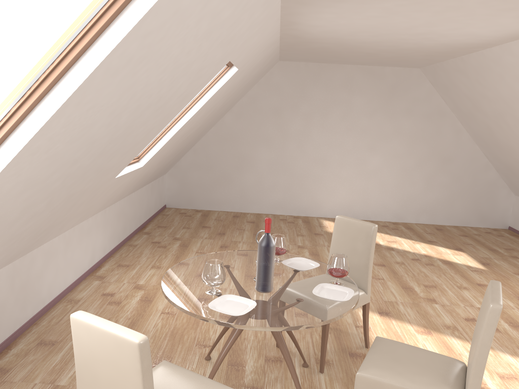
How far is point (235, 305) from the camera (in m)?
2.37
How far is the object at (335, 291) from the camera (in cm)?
262.0
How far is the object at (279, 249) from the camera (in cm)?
314.8
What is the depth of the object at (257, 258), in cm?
275.0
